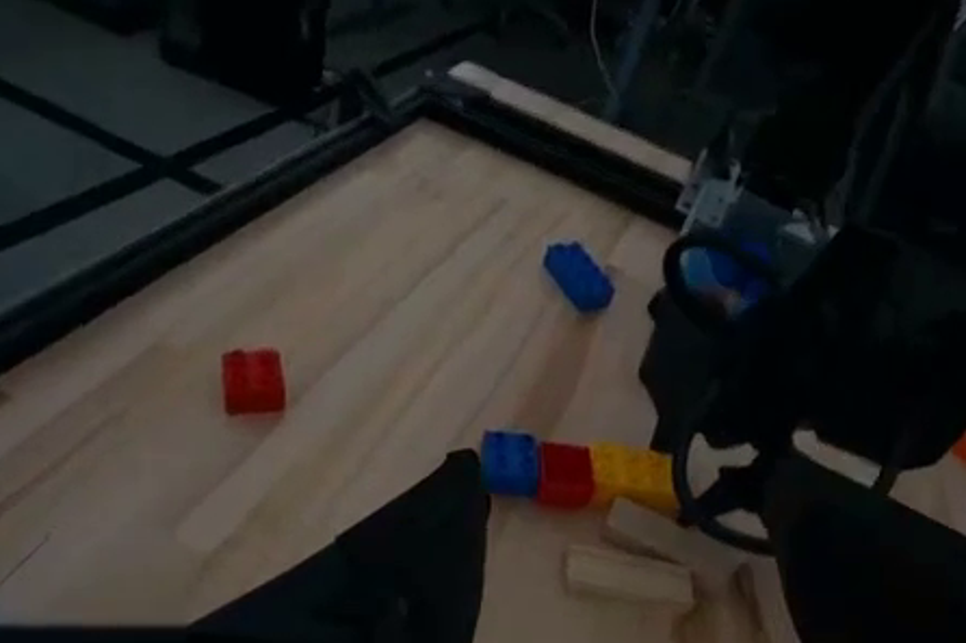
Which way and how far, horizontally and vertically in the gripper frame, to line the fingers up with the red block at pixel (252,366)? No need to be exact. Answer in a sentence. Move 19 cm left and 8 cm down.
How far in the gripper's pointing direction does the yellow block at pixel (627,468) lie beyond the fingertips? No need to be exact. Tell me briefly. Around 29 cm forward.
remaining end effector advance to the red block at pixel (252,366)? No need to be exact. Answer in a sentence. It's 28 cm.
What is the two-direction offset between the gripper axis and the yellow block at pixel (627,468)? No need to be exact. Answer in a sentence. You'd move 2 cm right and 15 cm down.
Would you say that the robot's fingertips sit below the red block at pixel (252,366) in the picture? Yes.
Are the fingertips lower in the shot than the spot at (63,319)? Yes.
